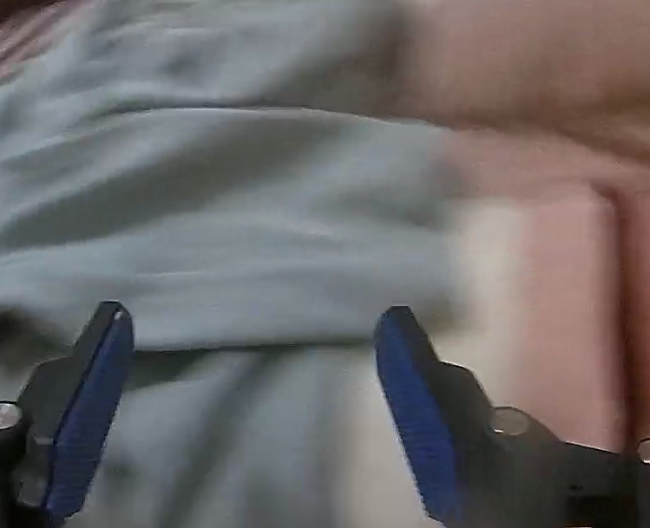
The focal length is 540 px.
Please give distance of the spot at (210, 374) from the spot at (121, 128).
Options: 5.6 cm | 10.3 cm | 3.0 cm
10.3 cm
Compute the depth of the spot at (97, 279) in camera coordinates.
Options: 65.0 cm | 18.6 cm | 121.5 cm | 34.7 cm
18.6 cm
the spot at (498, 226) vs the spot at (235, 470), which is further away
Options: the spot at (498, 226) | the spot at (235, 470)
the spot at (498, 226)
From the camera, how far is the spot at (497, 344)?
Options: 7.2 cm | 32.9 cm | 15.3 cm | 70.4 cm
15.3 cm
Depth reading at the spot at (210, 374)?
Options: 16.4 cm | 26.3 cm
16.4 cm
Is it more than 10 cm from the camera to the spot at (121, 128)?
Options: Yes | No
Yes
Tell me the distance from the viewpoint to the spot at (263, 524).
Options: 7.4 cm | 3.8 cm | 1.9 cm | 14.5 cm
14.5 cm
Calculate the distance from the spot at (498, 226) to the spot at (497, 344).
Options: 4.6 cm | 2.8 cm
4.6 cm
